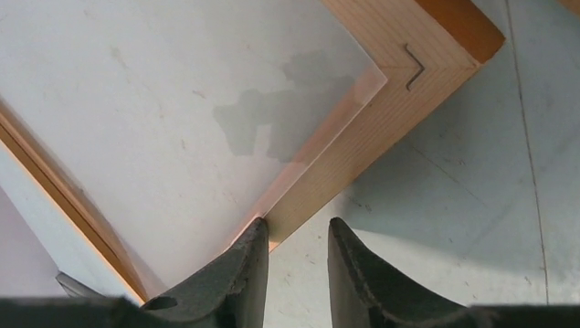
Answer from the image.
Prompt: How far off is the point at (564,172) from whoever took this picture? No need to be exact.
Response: roughly 9 centimeters

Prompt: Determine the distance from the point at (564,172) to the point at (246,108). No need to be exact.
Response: roughly 11 centimeters

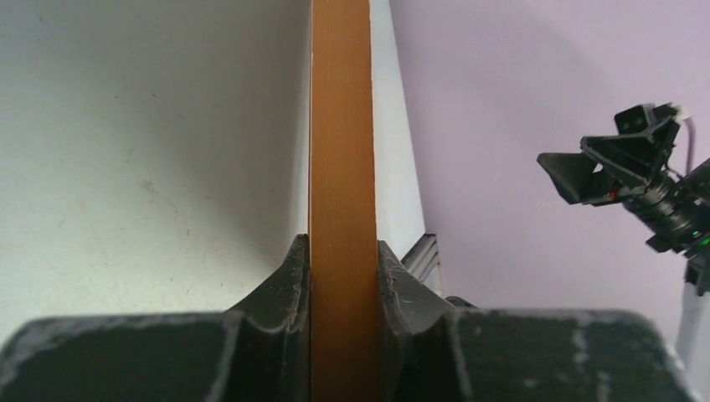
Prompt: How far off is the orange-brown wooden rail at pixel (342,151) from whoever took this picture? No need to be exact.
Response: roughly 11 centimeters

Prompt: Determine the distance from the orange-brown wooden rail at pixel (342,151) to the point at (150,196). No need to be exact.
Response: roughly 24 centimeters

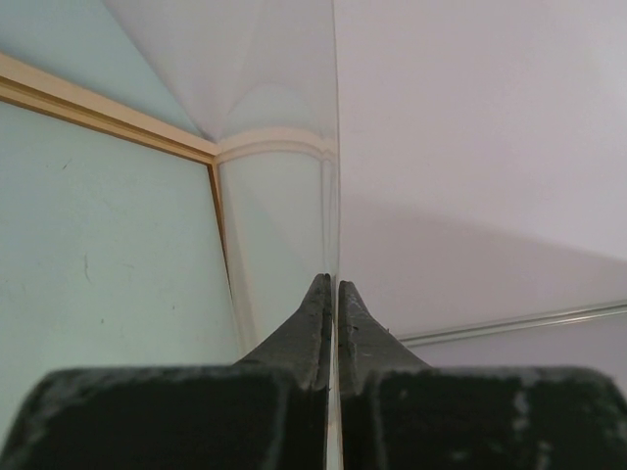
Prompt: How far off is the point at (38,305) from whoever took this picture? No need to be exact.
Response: roughly 27 centimeters

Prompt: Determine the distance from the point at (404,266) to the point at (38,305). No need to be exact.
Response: roughly 63 centimeters

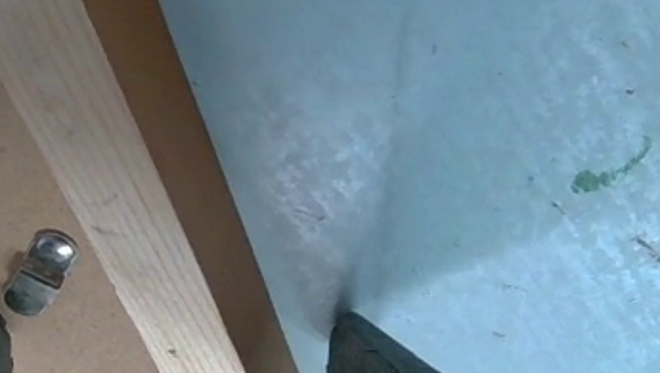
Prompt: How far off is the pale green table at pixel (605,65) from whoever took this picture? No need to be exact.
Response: roughly 11 centimeters

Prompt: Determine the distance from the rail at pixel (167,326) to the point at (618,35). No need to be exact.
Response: roughly 7 centimeters

